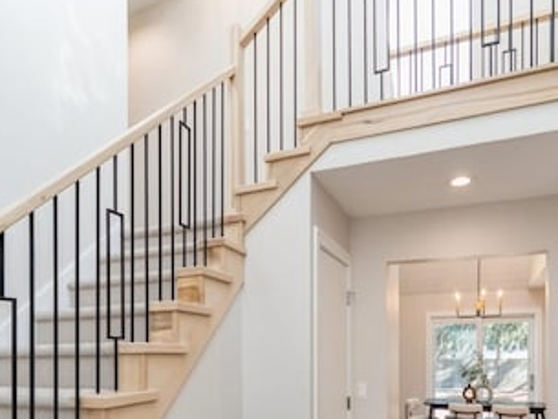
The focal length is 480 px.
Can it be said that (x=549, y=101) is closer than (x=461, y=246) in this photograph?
Yes

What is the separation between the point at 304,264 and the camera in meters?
2.79

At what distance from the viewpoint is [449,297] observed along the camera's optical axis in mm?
8017

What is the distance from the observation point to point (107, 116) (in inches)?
138

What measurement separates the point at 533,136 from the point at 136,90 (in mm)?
3818

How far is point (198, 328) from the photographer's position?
242 centimetres

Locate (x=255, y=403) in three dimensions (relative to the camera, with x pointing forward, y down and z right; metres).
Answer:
(2.71, 1.17, -0.14)

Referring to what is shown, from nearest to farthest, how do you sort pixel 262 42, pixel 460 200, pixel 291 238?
pixel 291 238
pixel 460 200
pixel 262 42

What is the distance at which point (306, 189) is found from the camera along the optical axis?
2.88 meters

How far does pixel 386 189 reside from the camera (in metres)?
3.15

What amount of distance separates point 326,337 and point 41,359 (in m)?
1.61

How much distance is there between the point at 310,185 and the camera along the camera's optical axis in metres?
2.88

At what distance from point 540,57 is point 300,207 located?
3509 mm

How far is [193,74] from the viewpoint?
15.8ft

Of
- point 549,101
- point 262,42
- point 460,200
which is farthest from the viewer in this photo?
point 262,42

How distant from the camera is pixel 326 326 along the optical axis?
296 cm

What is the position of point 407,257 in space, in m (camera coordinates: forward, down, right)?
(3.60, 0.39, 0.98)

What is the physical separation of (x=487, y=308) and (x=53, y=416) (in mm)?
7462

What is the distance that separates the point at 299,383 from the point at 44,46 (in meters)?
2.56

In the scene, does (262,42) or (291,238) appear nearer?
(291,238)

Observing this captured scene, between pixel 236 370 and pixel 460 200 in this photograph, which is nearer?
pixel 236 370

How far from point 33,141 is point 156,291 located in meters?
1.17

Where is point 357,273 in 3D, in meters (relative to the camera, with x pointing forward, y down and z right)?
(3.70, 0.53, 0.62)
